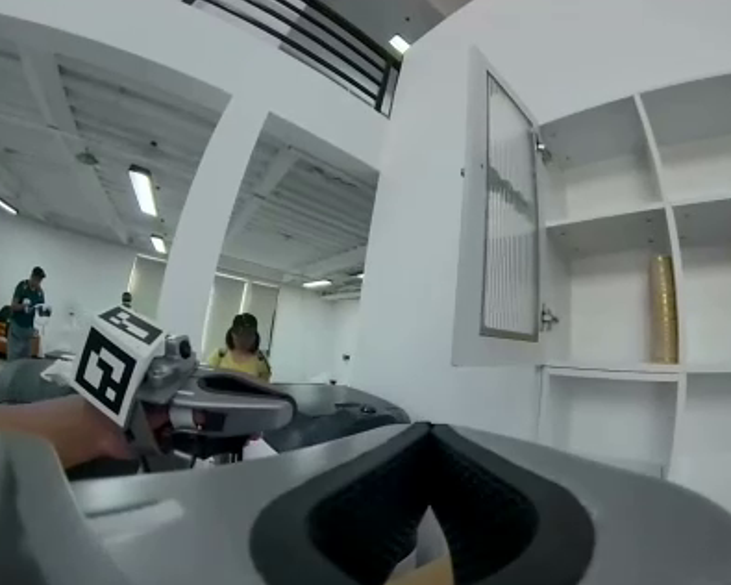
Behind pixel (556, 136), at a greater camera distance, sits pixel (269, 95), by 69.9cm.
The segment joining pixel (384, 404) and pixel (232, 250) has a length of 437.6cm.
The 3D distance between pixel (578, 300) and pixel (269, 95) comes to 165.5cm.
